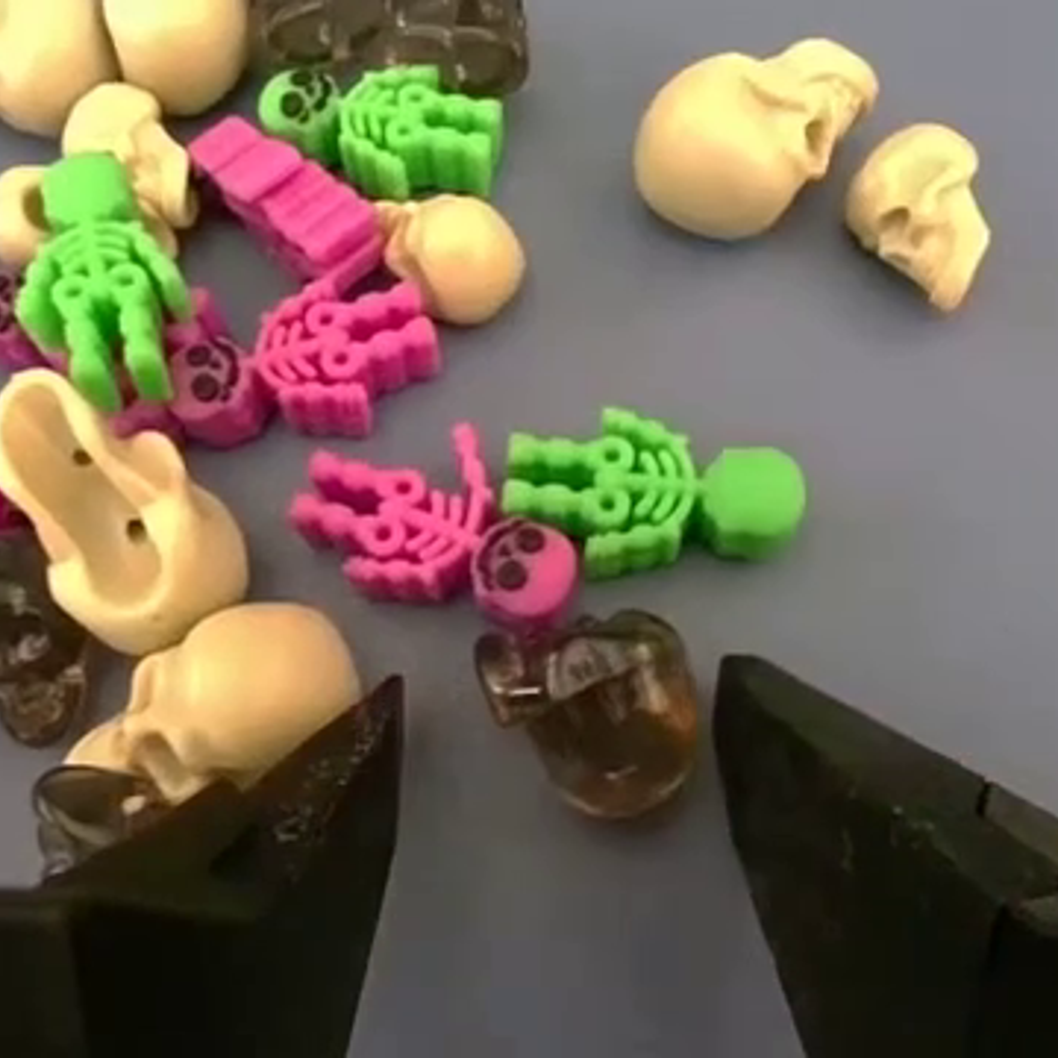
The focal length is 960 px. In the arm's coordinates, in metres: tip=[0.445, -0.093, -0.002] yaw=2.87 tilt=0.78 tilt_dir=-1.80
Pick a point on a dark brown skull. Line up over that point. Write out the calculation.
Dark brown skull: at (589, 709)
Where the gripper would land: (540, 705)
Gap right in the image ≈ 0.004 m
Gap up in the image ≈ -0.003 m
Image right, in the arm's axes = (cos(yaw), sin(yaw)) = (cos(2.87), sin(2.87)) = (-0.963, 0.268)
Image up, in the arm's axes = (-sin(yaw), cos(yaw)) = (-0.268, -0.963)
Move = gap right × image right + gap up × image up = 0.004 × (-0.963, 0.268) + (-0.003) × (-0.268, -0.963) = (-0.003, 0.004) m
New position = tip + move = (0.445, -0.093) + (-0.003, 0.004) = (0.442, -0.089) m
Distance to move = √((-0.003)² + 0.004²) = 0.005 m
Lined up before moving (within 0.02 m)? 0.005 < 0.02, so yes
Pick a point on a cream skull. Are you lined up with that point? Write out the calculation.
Cream skull: at (224, 700)
Where the gripper would land: (540, 705)
Gap right in the image ≈ -0.032 m
Gap up in the image ≈ -0.003 m
Image right, in the arm's axes = (cos(yaw), sin(yaw)) = (cos(2.87), sin(2.87)) = (-0.963, 0.268)
Image up, in the arm's axes = (-sin(yaw), cos(yaw)) = (-0.268, -0.963)
Move = gap right × image right + gap up × image up = -0.032 × (-0.963, 0.268) + (-0.003) × (-0.268, -0.963) = (0.032, -0.006) m
New position = tip + move = (0.445, -0.093) + (0.032, -0.006) = (0.477, -0.099) m
Distance to move = √(0.032² + (-0.006)²) = 0.033 m
Lined up (within 0.02 m)? 0.033 ≥ 0.02, so no
